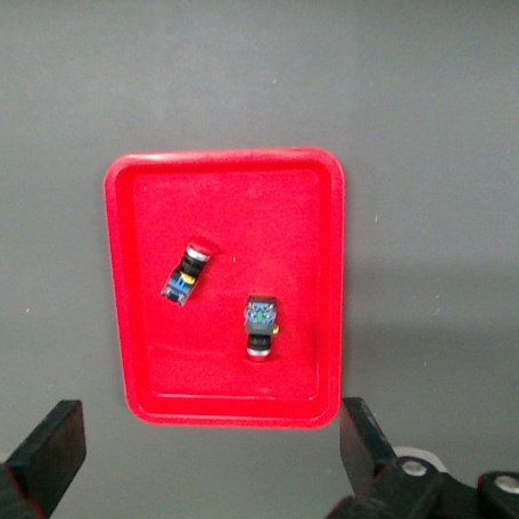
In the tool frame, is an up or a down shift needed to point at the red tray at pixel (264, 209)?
up
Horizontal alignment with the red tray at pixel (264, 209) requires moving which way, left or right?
right
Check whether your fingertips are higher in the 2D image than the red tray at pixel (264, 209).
no
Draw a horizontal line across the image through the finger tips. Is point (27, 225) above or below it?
above
